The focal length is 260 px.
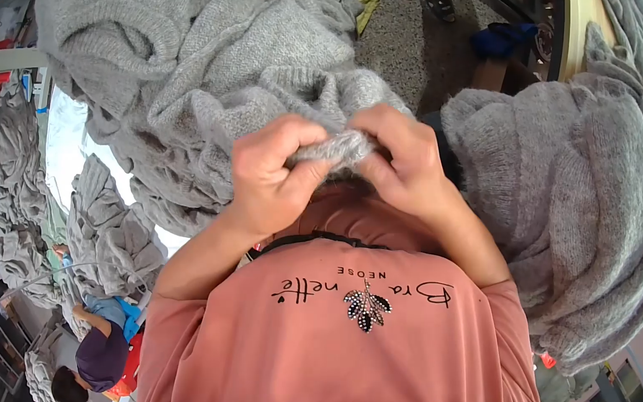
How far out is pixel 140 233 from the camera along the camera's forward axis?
1050 mm

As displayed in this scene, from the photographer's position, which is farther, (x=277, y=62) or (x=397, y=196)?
(x=277, y=62)

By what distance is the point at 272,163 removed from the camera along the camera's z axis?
0.544 feet

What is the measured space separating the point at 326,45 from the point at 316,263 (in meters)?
0.300

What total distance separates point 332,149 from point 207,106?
0.542 feet

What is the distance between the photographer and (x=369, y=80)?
0.289 m

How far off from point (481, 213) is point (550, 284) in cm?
15.9

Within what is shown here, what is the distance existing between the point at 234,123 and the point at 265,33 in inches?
6.13

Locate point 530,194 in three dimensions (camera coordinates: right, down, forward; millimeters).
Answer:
(266, -11, 248)

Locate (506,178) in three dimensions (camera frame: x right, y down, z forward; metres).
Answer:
(0.246, -0.032, 0.278)

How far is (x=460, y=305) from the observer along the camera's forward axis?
0.619ft

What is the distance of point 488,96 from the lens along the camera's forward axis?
36.0 centimetres

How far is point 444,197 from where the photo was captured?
0.205 m

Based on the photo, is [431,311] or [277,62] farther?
[277,62]

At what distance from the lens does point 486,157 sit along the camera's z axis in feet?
0.995

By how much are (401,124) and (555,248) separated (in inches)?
9.76

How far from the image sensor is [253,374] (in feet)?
0.486

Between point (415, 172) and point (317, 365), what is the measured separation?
157 mm

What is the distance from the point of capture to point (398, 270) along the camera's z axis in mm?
215

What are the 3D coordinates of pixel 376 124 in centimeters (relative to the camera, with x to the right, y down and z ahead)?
(3.8, -5.3, 17.0)
